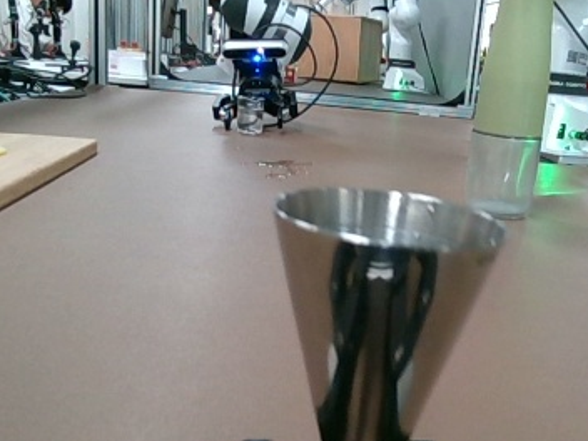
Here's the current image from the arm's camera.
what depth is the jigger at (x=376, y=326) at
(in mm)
113
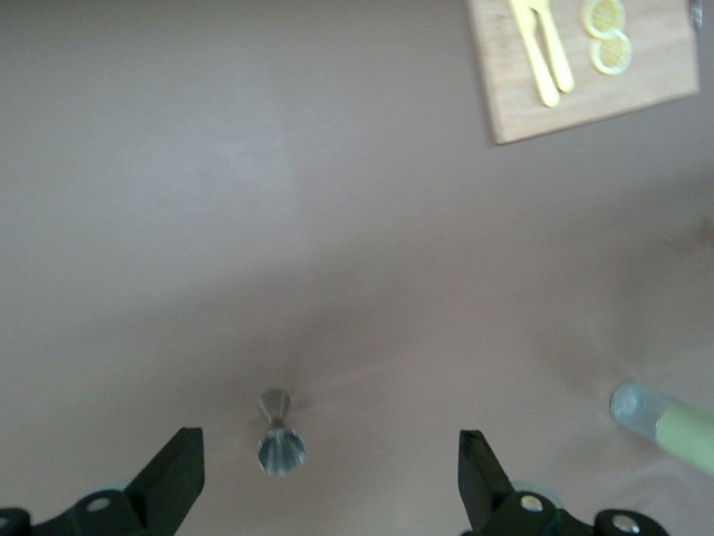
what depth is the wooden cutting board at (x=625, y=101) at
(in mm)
591
